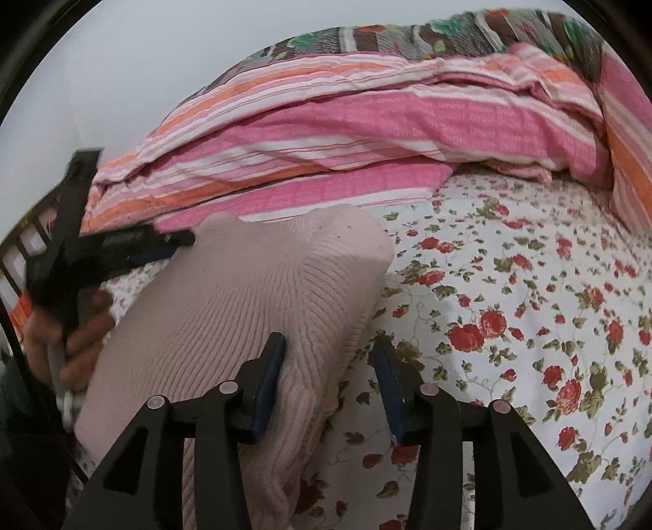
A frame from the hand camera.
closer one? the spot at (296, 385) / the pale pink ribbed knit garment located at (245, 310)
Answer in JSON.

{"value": "spot at (296, 385)"}

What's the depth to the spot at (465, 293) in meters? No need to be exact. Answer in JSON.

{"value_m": 0.16}

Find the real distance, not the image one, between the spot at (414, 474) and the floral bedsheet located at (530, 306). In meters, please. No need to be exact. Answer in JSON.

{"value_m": 0.13}

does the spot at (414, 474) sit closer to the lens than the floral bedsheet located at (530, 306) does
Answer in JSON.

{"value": true}

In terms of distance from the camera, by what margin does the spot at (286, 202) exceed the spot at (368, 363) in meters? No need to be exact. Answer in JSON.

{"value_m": 0.19}

